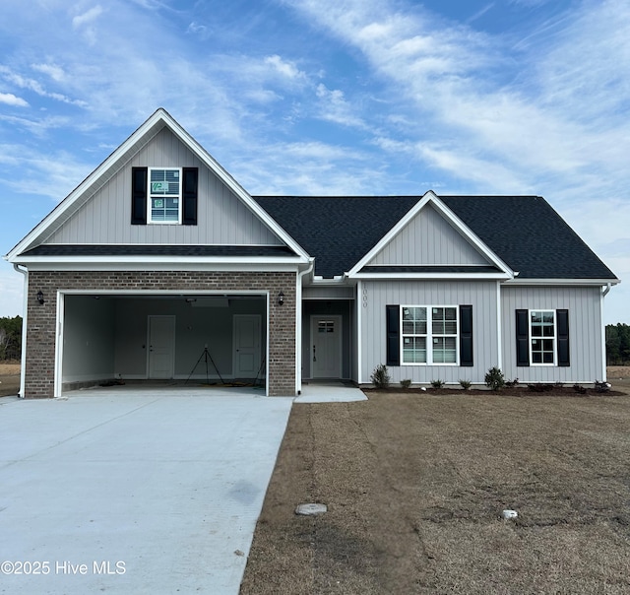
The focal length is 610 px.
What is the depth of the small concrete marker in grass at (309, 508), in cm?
551.2
